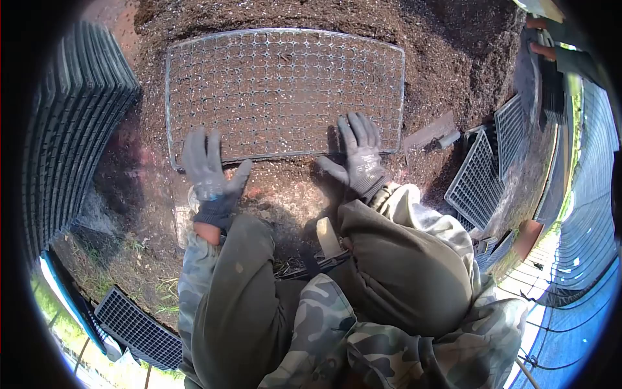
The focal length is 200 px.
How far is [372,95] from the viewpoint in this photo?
1.280ft

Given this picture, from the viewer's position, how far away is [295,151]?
402mm

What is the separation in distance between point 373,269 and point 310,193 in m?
0.30

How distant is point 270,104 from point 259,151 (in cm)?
9.6

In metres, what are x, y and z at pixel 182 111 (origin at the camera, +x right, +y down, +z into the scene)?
(-0.277, -0.166, 0.295)

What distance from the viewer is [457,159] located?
1.878ft

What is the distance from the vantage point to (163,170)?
36.5 centimetres

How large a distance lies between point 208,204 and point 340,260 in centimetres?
28.4

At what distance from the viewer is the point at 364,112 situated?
403 millimetres

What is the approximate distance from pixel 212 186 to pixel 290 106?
0.21 m

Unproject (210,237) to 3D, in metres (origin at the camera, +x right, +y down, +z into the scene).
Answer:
(-0.202, 0.075, 0.313)

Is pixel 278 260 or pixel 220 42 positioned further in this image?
pixel 278 260

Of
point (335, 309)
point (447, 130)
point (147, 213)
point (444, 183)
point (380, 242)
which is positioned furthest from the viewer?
point (444, 183)

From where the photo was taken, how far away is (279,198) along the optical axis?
48.5 centimetres

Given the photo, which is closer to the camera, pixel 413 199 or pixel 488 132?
pixel 413 199

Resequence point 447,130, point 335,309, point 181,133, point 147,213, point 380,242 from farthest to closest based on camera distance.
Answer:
point 447,130 > point 147,213 > point 181,133 > point 380,242 > point 335,309

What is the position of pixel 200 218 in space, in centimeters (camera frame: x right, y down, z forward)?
(-22.9, 4.2, 32.2)

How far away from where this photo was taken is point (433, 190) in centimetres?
62.8

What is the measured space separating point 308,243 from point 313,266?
169 mm

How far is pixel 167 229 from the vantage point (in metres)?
0.43

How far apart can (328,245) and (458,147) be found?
1.791 feet

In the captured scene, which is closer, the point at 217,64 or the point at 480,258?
the point at 217,64

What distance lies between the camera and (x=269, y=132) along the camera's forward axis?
0.37 m
